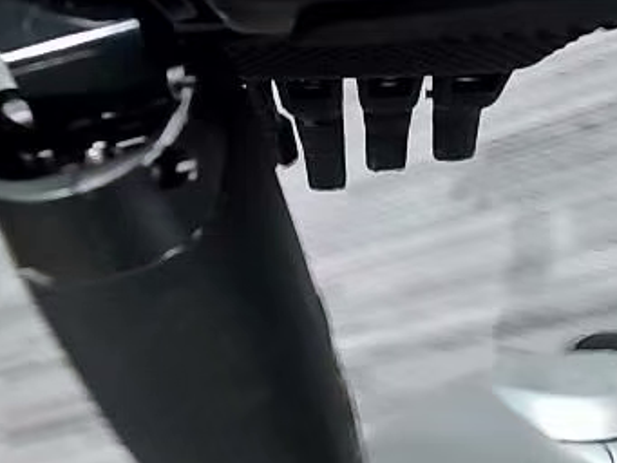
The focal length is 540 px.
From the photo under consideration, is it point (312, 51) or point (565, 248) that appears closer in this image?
point (312, 51)

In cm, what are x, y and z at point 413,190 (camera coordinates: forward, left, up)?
(60.1, -11.6, 4.6)

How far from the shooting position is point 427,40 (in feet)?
0.215

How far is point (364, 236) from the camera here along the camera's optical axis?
614 mm

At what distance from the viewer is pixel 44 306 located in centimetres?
6.5

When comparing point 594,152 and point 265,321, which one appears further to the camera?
point 594,152

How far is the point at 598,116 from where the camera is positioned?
0.550 meters

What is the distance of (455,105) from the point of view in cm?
12.5

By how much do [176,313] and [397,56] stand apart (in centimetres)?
4.3

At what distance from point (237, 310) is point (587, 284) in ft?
1.791

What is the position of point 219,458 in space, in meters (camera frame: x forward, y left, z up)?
(0.080, 0.013, -0.032)

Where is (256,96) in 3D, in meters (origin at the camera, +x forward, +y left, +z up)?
(0.070, 0.007, 0.018)

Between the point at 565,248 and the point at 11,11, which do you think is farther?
the point at 565,248

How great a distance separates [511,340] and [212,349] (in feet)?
1.755

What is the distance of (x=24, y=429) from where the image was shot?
2.511ft

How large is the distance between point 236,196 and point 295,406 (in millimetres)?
34

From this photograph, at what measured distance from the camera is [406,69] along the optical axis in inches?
2.97

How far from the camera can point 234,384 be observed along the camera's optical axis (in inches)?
2.92

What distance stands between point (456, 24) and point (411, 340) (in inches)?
21.60

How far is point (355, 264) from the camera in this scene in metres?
0.613
